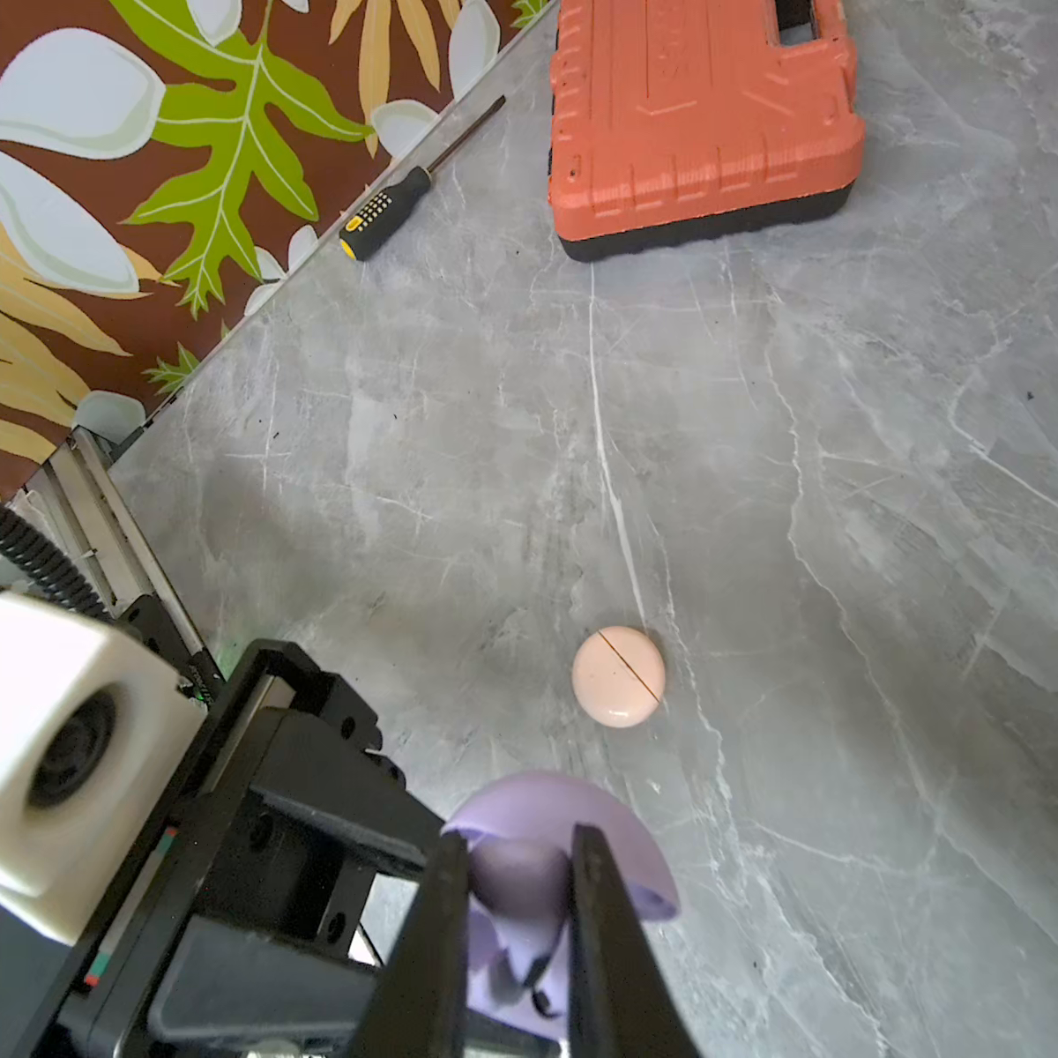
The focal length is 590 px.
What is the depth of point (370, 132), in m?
0.58
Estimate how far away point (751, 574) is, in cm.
33.1
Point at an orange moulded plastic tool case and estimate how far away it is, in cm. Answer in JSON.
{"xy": [706, 126], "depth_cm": 37.4}
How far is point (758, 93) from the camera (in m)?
0.37
